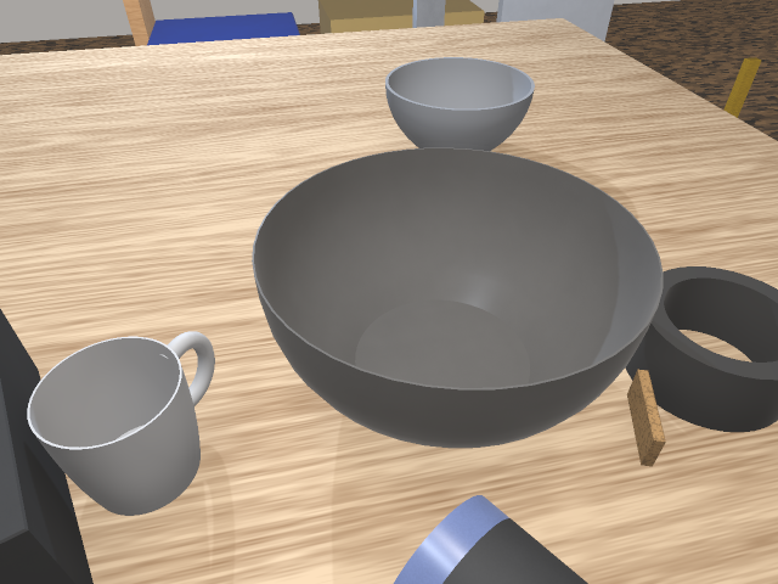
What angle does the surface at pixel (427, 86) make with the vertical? Approx. 22 deg
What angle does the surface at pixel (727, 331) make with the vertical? Approx. 0 deg
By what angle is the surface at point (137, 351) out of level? Approx. 89 deg
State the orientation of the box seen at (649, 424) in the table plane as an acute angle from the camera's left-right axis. Approx. 80 deg
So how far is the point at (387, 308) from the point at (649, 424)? Approx. 18.7 centimeters
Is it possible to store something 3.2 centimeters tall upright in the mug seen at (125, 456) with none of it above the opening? Yes
